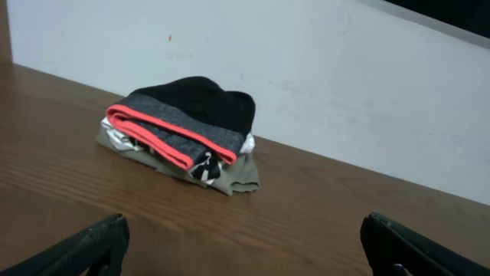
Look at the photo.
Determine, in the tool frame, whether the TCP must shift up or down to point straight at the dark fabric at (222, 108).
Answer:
Move down.
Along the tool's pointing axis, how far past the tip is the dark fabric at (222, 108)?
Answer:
32 cm along the approach axis.
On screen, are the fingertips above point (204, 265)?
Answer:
Yes.
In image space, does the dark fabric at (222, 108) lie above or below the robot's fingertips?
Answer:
The dark fabric at (222, 108) appears above the robot's fingertips in the photo.
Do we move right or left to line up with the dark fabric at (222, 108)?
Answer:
Left!
